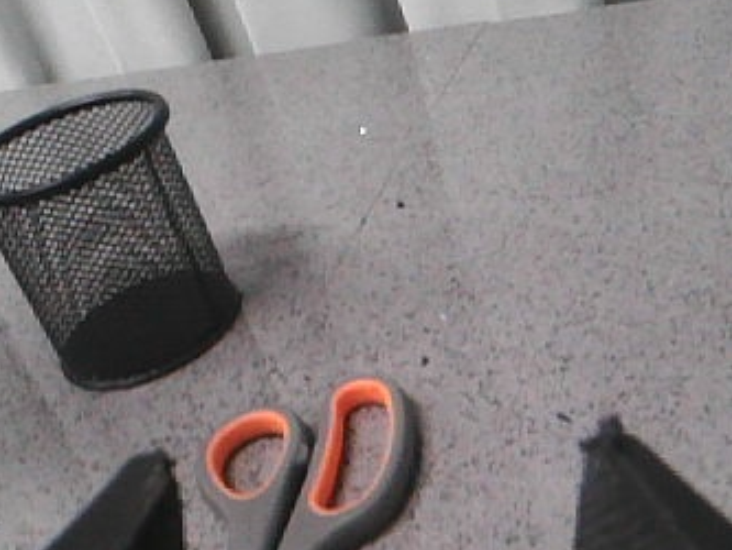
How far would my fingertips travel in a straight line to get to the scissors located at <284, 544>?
about 22.6 cm
